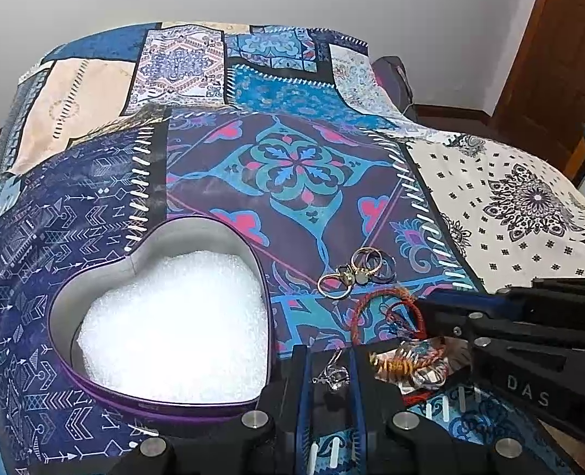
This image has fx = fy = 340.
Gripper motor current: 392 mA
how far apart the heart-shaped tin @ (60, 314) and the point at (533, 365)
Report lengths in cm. 18.2
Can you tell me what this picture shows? A black robot gripper is over a colourful patchwork-style cloth holding a heart-shaped container with a white lining, a few rings and some other small jewellery-like pieces.
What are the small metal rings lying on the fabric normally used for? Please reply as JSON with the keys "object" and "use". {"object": "rings", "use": "worn on the fingers as jewellery"}
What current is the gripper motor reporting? The gripper motor is reporting a current of 392 mA.
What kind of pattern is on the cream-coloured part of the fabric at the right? It has dark, lacy medallion-like floral motifs with small dots scattered around them.
